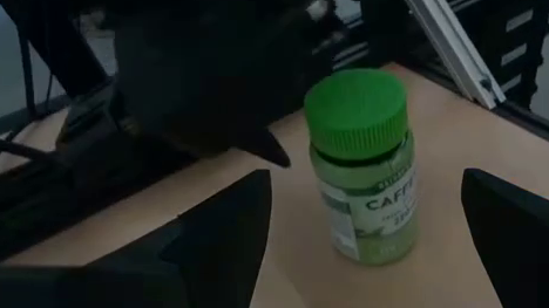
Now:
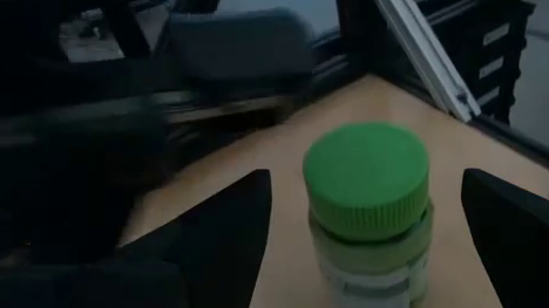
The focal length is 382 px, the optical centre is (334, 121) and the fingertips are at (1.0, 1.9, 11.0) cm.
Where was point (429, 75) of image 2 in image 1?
[453, 61]
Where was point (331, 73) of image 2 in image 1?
[351, 61]
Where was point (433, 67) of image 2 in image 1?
[457, 53]
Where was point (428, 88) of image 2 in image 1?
[452, 75]
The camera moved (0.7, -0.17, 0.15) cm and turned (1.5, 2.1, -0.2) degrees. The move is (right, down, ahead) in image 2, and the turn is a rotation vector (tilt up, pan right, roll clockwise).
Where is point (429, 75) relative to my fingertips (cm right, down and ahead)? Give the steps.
Match in image 1: (453, 61)
Lens distortion: small
With the camera's turn undone = (453, 61) rotated by (-1.5, -2.1, 0.2) degrees = (438, 72)
Disparity in x = 438 - 429 = 9 px, too small to triangulate
Depth ≈ 29.3 cm
Right of the camera = (x - centre x) * depth / focal length = (429 - 334) * 29.3 / 382 = 7.3 cm
Down from the camera = (y - centre y) * depth / focal length = (75 - 121) * 29.3 / 382 = -3.5 cm
From the fingertips = (right, down, depth) - fingertips = (7.3, -3.5, 29.3) - (1.0, 1.9, 11.0) = (6.3, -5.4, 18.3) cm
Between the fingers? no
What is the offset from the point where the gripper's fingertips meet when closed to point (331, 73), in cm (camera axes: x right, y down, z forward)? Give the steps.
Match in image 1: (351, 61)
Lens distortion: small
With the camera's turn undone = (351, 61) rotated by (-1.5, -2.1, 0.2) degrees = (337, 71)
Disparity in x = 337 - 331 = 6 px, too small to triangulate
Depth ≈ 33.0 cm
Right of the camera = (x - centre x) * depth / focal length = (331 - 334) * 33.0 / 382 = -0.3 cm
Down from the camera = (y - centre y) * depth / focal length = (73 - 121) * 33.0 / 382 = -4.1 cm
From the fingertips = (right, down, depth) - fingertips = (-0.3, -4.1, 33.0) - (1.0, 1.9, 11.0) = (-1.3, -6.0, 22.0) cm
Between the fingers? no
